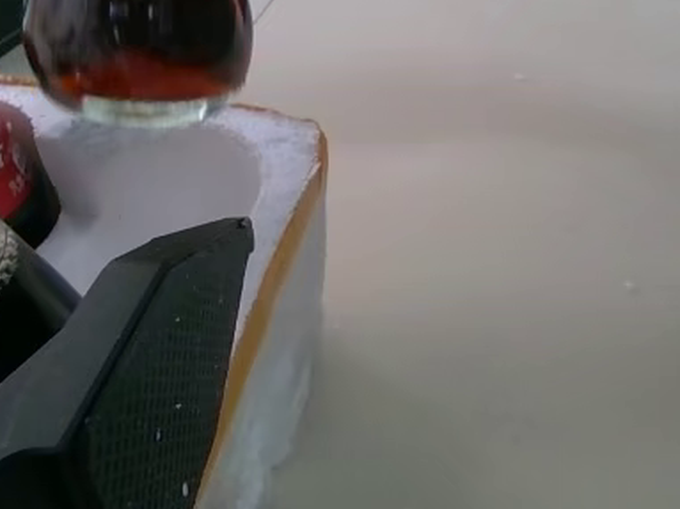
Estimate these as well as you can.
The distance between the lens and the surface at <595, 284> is 31 cm.
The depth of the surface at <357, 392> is 28 cm.
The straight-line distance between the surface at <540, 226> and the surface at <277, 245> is 18 cm.
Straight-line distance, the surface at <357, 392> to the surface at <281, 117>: 11 cm.
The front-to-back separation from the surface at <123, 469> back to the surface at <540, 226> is 27 cm.
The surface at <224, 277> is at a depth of 9 cm.
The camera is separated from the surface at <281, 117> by 24 cm.
